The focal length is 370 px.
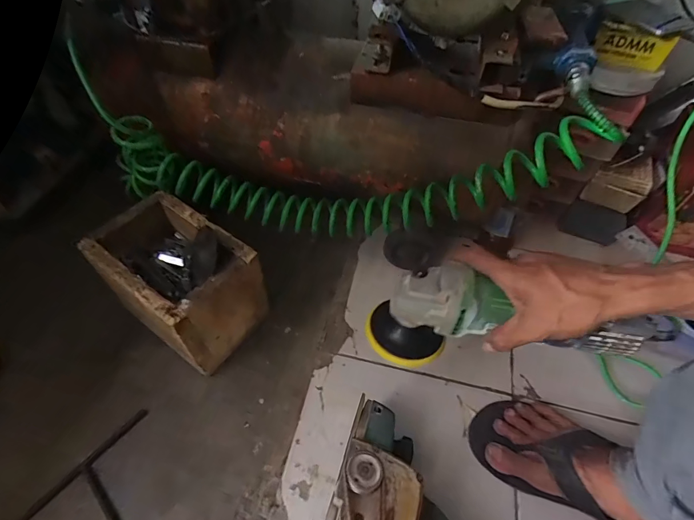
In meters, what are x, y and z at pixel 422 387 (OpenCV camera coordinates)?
(0.113, 0.190, 0.545)

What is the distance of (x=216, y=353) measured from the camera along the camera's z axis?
0.526 metres

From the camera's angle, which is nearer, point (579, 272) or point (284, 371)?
point (579, 272)

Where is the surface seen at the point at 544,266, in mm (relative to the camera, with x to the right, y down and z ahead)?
(182, 6, 337)

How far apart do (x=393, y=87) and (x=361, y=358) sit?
388 mm

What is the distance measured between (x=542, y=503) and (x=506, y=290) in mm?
325

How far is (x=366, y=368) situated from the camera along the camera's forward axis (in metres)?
0.560

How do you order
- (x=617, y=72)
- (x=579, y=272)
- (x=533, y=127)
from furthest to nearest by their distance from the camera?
(x=617, y=72)
(x=533, y=127)
(x=579, y=272)

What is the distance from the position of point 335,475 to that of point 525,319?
321mm

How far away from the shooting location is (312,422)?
51.6 centimetres

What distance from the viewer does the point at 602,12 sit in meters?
0.514

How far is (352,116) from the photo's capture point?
491 mm

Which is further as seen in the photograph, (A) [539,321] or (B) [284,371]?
(B) [284,371]

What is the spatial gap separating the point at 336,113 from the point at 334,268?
0.867 feet

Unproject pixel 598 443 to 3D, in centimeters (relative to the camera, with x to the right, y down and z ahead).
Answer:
(31.4, 22.9, 45.8)

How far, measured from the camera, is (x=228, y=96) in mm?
518

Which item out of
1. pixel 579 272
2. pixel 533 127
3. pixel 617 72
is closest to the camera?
pixel 579 272

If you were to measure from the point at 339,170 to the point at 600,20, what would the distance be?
416 mm

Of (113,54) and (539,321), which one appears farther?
(113,54)

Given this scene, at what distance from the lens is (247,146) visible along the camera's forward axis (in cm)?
54.9

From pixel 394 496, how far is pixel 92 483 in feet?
1.260

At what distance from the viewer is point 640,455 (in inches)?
15.67

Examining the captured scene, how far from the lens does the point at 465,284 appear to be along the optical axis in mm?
357
